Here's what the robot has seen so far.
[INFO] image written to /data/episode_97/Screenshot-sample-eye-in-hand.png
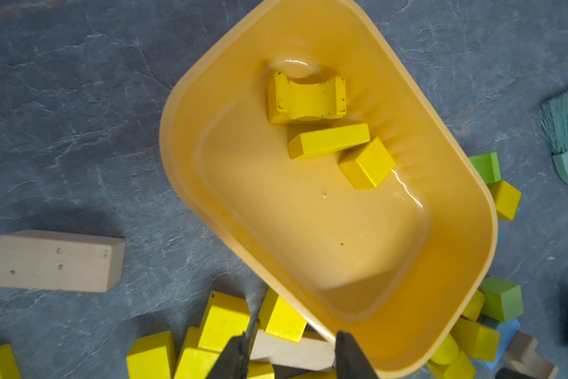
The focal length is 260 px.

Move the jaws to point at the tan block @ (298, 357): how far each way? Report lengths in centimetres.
Right by 1.0 centimeters, down by 11.8 centimeters
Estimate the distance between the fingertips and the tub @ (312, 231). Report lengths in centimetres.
14.1 centimeters
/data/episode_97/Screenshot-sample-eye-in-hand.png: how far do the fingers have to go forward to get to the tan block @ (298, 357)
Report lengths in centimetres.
7.7 centimeters
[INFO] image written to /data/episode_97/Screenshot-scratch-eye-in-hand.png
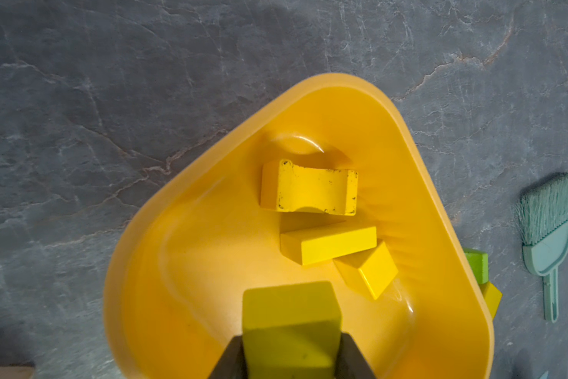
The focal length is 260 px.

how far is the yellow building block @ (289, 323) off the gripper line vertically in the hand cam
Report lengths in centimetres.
Up by 2.5 centimeters
